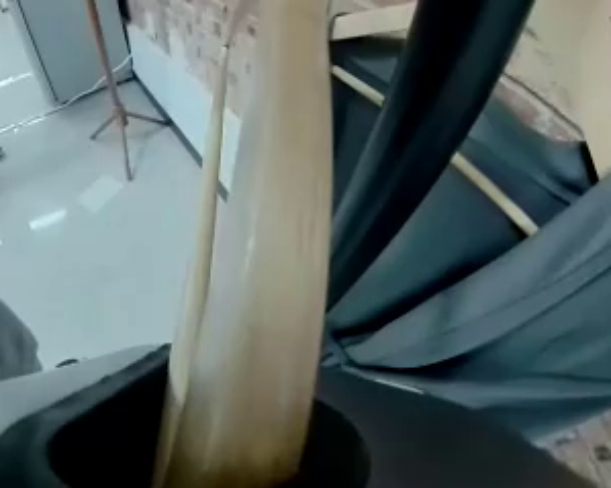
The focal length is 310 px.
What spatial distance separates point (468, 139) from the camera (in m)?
0.239

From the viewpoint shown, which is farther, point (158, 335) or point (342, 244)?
point (158, 335)

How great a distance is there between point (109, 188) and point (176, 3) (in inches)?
31.62

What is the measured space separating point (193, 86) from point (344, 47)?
3.197 ft

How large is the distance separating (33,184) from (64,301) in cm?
63.2

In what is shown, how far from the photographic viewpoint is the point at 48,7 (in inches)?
33.12

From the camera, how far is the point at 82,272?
907 mm

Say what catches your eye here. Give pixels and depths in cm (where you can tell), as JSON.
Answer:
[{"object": "grey garment", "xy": [524, 284]}, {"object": "pale wooden clothes hanger", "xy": [258, 184]}, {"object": "black metal coat rack", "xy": [452, 21], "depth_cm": 11.9}]

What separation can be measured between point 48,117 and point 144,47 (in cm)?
69.9

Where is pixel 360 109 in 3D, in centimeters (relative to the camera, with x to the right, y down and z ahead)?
(6.2, -13.3, 30.8)

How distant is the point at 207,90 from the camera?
0.970 m

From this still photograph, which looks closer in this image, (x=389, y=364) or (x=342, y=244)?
(x=342, y=244)

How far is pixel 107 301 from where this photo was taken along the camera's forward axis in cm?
89.2

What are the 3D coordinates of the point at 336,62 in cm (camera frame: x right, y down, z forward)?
(4.1, -18.1, 29.3)

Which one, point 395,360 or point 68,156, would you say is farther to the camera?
point 68,156

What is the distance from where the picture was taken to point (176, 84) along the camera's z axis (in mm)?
1133

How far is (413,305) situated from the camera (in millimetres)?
336

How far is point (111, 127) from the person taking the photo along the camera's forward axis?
1265mm
